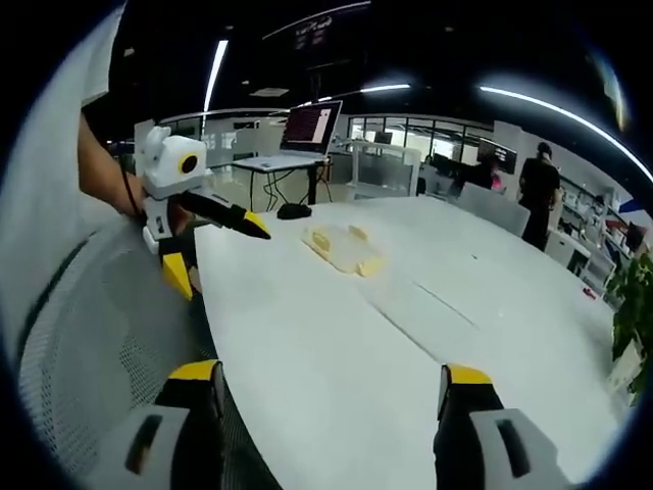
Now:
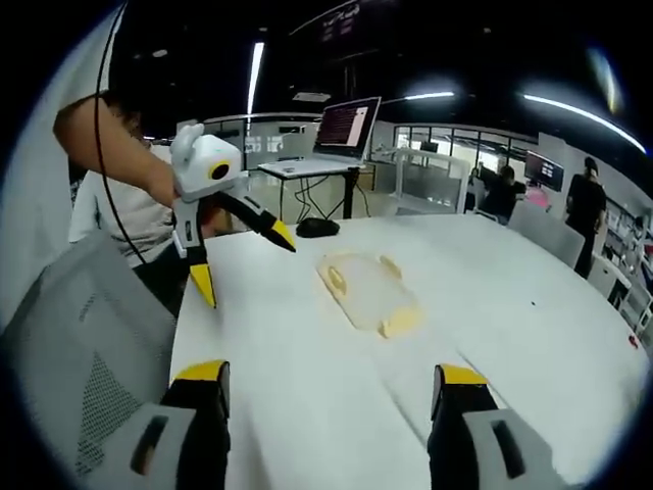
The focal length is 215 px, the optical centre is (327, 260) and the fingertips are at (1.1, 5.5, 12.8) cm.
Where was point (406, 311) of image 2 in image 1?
[375, 260]
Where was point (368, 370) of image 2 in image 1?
[356, 294]
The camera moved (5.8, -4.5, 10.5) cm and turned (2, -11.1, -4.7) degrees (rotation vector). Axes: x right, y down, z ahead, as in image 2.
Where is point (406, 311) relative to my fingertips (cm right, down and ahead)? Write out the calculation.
Match in image 1: (375, 260)
Lens distortion: too large to triangulate
Depth ≈ 27.5 cm
Right of the camera ≈ 10.8 cm
Down from the camera ≈ 7.0 cm
Offset = (right, down, depth) − fingertips = (10.8, 7.0, 27.5) − (1.1, 5.5, 12.8) = (9.7, 1.5, 14.7) cm
Between the fingers? no
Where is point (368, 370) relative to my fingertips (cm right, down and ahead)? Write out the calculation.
Match in image 1: (356, 294)
Lens distortion: too large to triangulate
Depth ≈ 20.1 cm
Right of the camera ≈ 4.3 cm
Down from the camera ≈ 11.5 cm
Offset = (right, down, depth) − fingertips = (4.3, 11.5, 20.1) − (1.1, 5.5, 12.8) = (3.2, 6.0, 7.3) cm
Between the fingers? no
